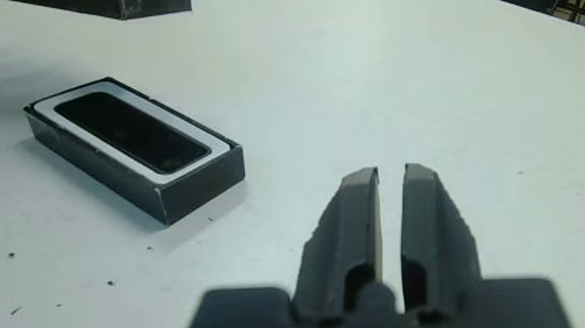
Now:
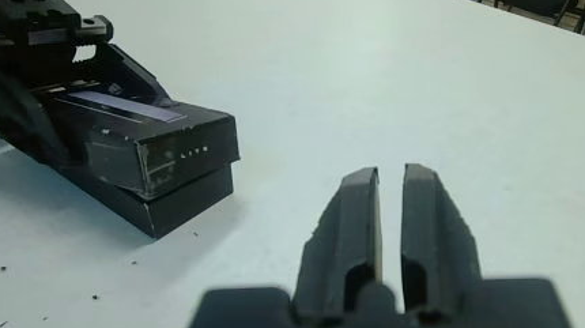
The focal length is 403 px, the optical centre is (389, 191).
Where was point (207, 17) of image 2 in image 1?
[205, 6]
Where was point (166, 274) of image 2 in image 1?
[181, 259]
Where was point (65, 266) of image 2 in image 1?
[77, 251]
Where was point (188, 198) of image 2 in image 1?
[200, 182]
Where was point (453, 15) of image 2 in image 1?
[449, 6]
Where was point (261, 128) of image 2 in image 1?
[268, 115]
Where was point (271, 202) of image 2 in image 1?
[283, 187]
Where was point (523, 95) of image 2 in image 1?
[526, 84]
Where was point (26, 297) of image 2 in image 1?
[38, 283]
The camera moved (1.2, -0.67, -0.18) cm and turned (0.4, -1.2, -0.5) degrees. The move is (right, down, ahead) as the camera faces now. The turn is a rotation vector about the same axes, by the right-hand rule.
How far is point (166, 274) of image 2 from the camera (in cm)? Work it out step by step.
Same point in image 1: (181, 259)
Lens distortion: small
With the camera's turn undone = (181, 259) rotated by (-0.4, 1.2, 0.5) degrees = (191, 259)
Disparity in x = 191 - 166 = 25 px
Pixels from centre = 191 - 389 = -198 px
Depth = (focal length * move right - pixels from centre * move ahead) / disparity = (403 * 1.2 - (-198) * (-0.18)) / 25 = (483.6 - 35.64) / 25 = 447.96 / 25 = 17.9 cm
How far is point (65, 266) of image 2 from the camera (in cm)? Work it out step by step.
Same point in image 1: (77, 251)
Lens distortion: small
With the camera's turn undone = (77, 251) rotated by (-0.4, 1.2, 0.5) degrees = (89, 250)
Disparity in x = 89 - 65 = 24 px
Pixels from centre = 89 - 389 = -300 px
Depth = (focal length * move right - pixels from centre * move ahead) / disparity = (403 * 1.2 - (-300) * (-0.18)) / 24 = (483.6 - 54) / 24 = 429.6 / 24 = 17.9 cm
